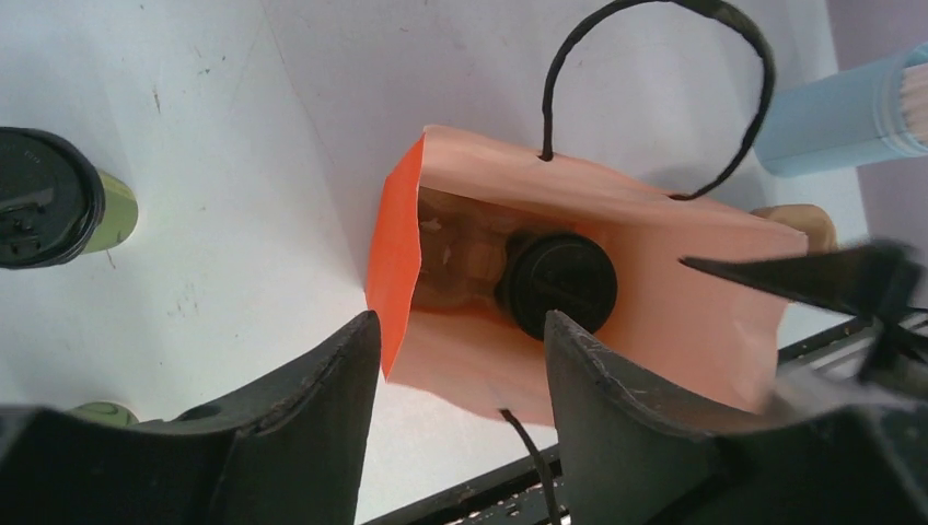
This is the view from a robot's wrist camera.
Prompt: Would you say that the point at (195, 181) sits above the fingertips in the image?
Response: yes

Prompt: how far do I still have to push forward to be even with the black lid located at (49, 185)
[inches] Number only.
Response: 5.6

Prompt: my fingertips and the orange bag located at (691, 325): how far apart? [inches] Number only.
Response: 9.4

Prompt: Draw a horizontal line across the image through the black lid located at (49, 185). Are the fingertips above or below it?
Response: below

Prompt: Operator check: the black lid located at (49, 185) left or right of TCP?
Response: left

